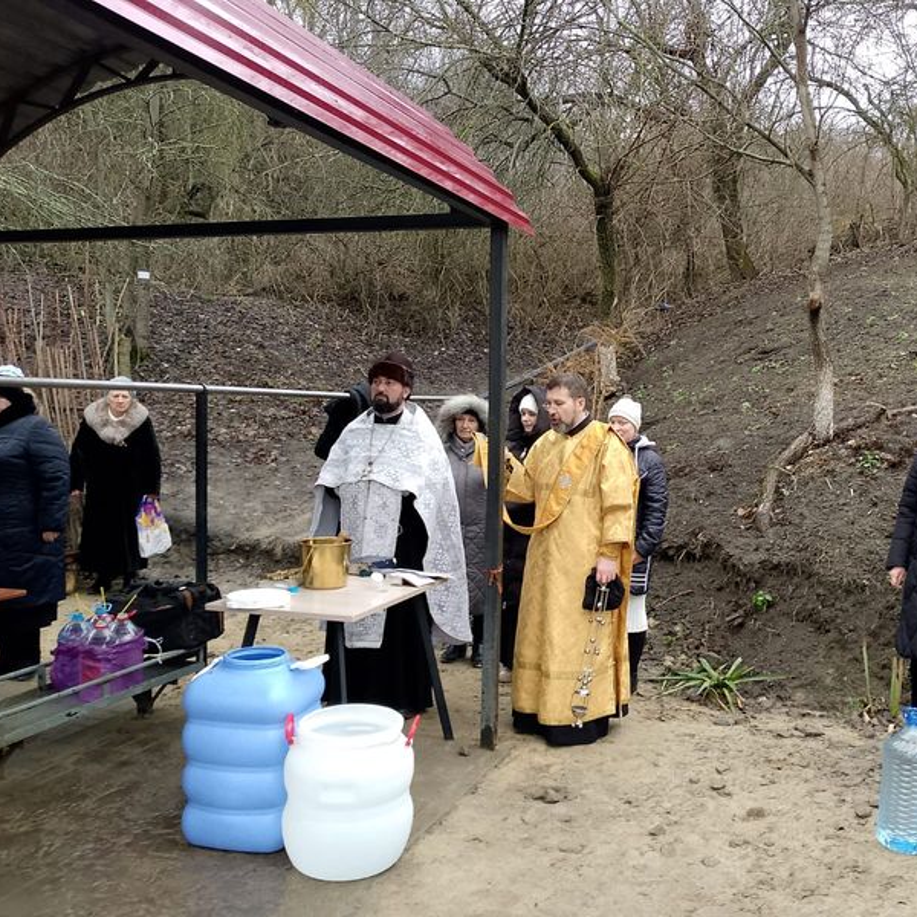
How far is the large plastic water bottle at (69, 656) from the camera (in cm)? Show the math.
Opposite edges: (71, 613), (63, 690)
Actual size ≈ 30.9 cm
Size in the image = √((71 − 63)² + (690 − 613)²) = 77 px
Focal length ≈ 930 px
Distance = focal length × actual size ÷ size in the image = 930 × 30.9 ÷ 77 = 373.2 cm
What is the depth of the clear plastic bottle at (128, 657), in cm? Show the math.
Opposite edges: (126, 613), (126, 688)
Actual size ≈ 31.8 cm
Size in the image = 688 − 613 = 75 px
Distance = focal length × actual size ÷ size in the image = 930 × 31.8 ÷ 75 = 394.3 cm
